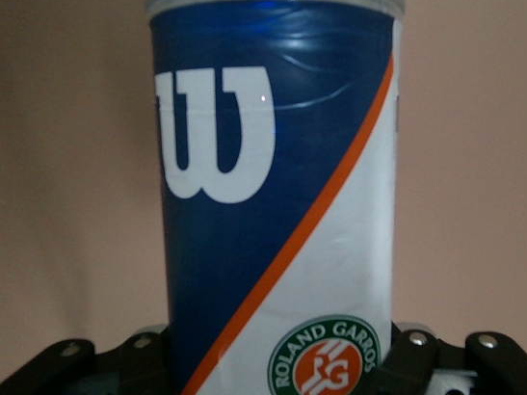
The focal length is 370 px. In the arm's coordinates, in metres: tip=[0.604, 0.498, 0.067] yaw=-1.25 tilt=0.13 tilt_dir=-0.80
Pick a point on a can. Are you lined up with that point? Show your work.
Can: at (276, 53)
Going straight down, the gripper lands at: (278, 251)
Error right in the picture ≈ -0.005 m
Error up in the picture ≈ 0.089 m
Picture right, in the arm's axes = (cos(yaw), sin(yaw)) = (cos(-1.25), sin(-1.25)) = (0.315, -0.949)
Picture up, in the arm's axes = (-sin(yaw), cos(yaw)) = (0.949, 0.315)
Move = error right × picture right + error up × picture up = -0.005 × (0.315, -0.949) + 0.089 × (0.949, 0.315) = (0.083, 0.033) m
Goal = tip + move = (0.604, 0.498) + (0.083, 0.033) = (0.687, 0.531) m
Distance to move = √(0.083² + 0.033²) = 0.089 m
Lined up (within 0.02 m)? 0.089 ≥ 0.02, so no
